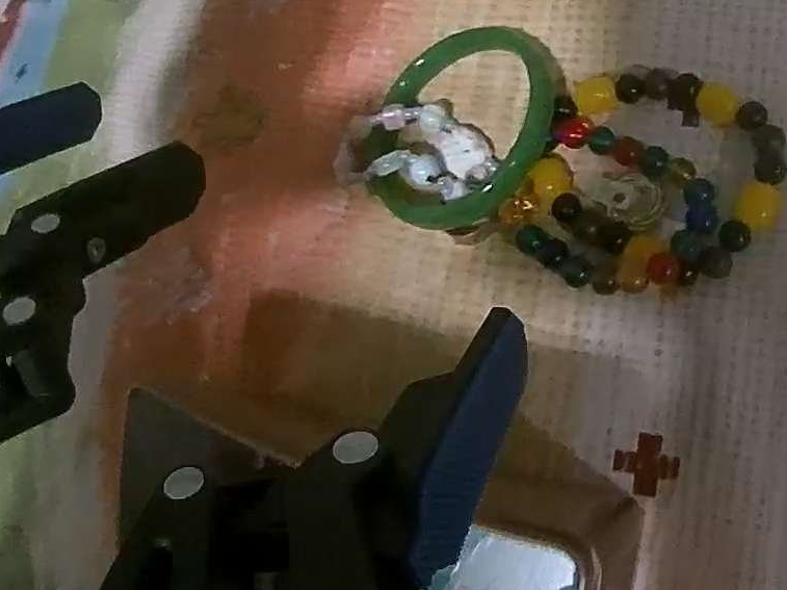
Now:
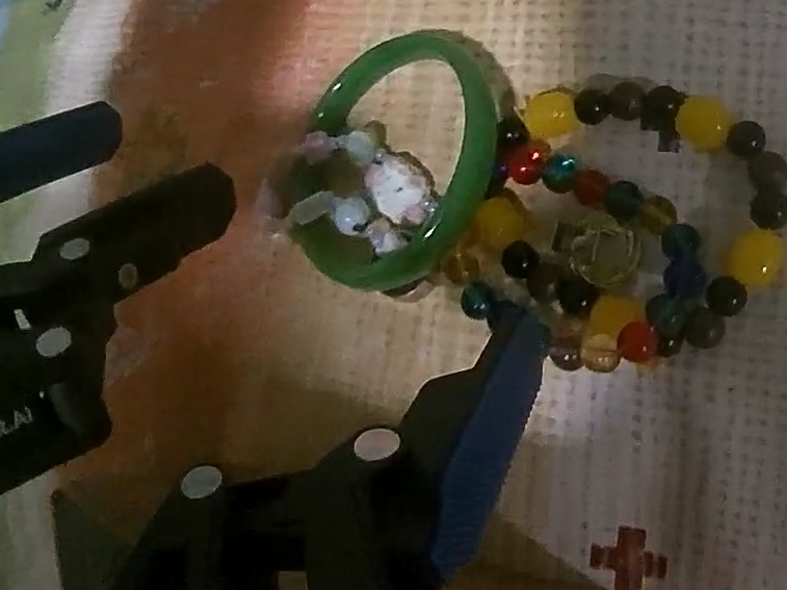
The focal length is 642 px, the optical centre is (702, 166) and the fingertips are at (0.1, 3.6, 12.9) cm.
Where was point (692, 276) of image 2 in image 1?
[707, 219]
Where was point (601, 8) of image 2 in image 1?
[638, 14]
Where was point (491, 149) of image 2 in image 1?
[546, 122]
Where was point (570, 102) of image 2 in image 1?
[611, 85]
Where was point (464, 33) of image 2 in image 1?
[523, 30]
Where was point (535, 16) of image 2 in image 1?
[584, 18]
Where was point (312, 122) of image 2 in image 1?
[388, 97]
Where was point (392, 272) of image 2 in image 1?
[457, 215]
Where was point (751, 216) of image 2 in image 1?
[754, 175]
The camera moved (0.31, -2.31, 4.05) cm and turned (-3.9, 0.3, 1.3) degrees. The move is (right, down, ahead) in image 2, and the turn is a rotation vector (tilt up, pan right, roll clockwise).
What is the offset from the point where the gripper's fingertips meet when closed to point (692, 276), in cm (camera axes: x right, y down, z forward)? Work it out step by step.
In image 1: (707, 219)
Lens distortion: small
Corrected for the turn = (707, 219) rotated by (3.9, -0.3, -1.3) degrees = (704, 175)
Disparity in y = 175 - 276 = -101 px
Pixels from centre = 175 - 166 = 9 px
Depth = (focal length * move down - pixels from centre * move ahead) / disparity = (642 * (-2.31) - 9 * 4.05) / (-101) = (-1483.02 - 36.45) / (-101) = -1519.47 / (-101) = 15.0 cm
Right of the camera = (x - centre x) * depth / focal length = (692 - 702) * 15.0 / 642 = -0.2 cm
Down from the camera = (y - centre y) * depth / focal length = (276 - 166) * 15.0 / 642 = 2.6 cm
Offset = (right, down, depth) - fingertips = (-0.2, 2.6, 15.0) - (0.1, 3.6, 12.9) = (-0.3, -1.0, 2.1) cm
Would closing now pinch that exact spot? no
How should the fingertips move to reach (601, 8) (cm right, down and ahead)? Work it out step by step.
In image 1: (638, 14)
Lens distortion: small
Corrected for the turn = (638, 14) rotated by (3.9, -0.3, -1.3) degrees = (629, -32)
Disparity in y = -32 - 8 = -40 px
Pixels from centre = -32 - 166 = -198 px
Depth = (focal length * move down - pixels from centre * move ahead) / disparity = (642 * (-2.31) - (-198) * 4.05) / (-40) = (-1483.02 - (-801.9)) / (-40) = -681.12 / (-40) = 17.0 cm
Right of the camera ~ -2.8 cm
Down from the camera ~ -4.3 cm
Offset = (right, down, depth) - fingertips = (-2.8, -4.3, 17.0) - (0.1, 3.6, 12.9) = (-2.9, -7.9, 4.1) cm
Would closing now pinch that exact spot? no
